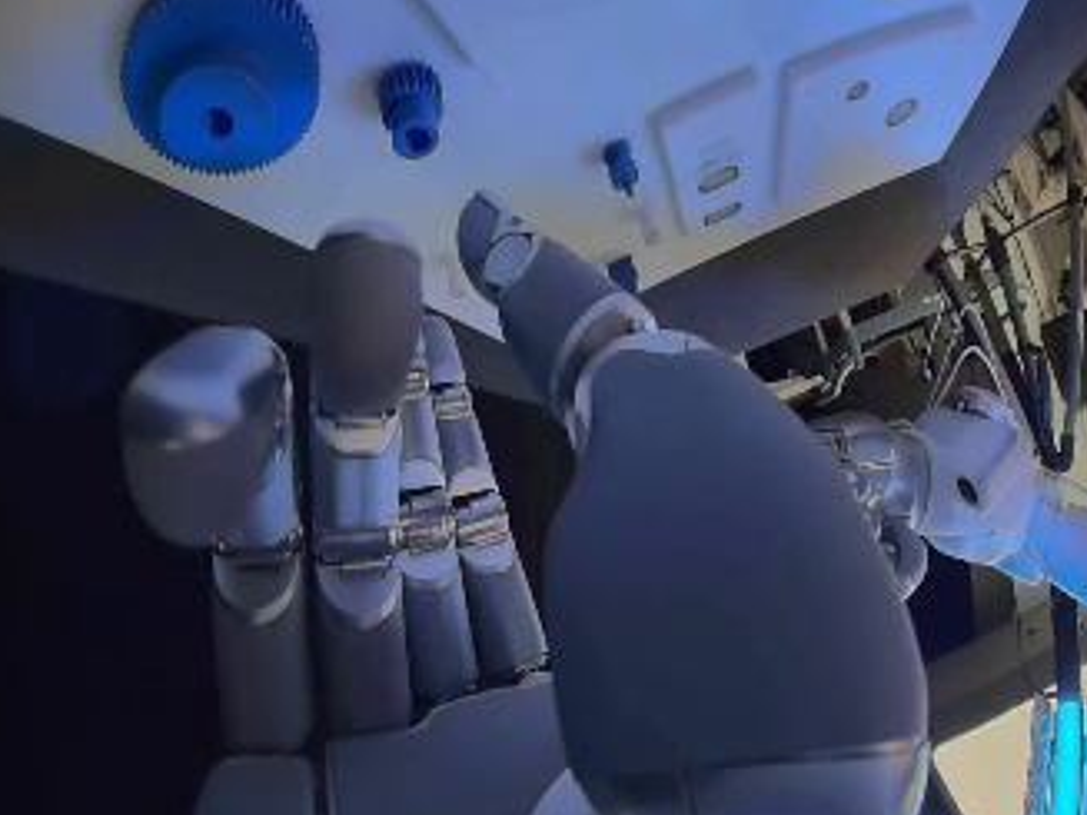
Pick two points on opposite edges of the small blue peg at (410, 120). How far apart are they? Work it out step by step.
Real size ~ 2.7 cm
Edges: (410, 61), (410, 158)
Size in pixels = 158 - 61 = 97 px
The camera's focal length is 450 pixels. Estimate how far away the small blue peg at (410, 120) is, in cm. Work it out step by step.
Distance = focal length * real size / size in pixels = 450 * 2.7 / 97 = 12.5 cm
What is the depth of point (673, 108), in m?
0.174
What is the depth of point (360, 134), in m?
0.142
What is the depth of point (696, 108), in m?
0.171
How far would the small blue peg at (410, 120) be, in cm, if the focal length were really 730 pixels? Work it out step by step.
Distance = focal length * real size / size in pixels = 730 * 2.7 / 97 = 20.3 cm
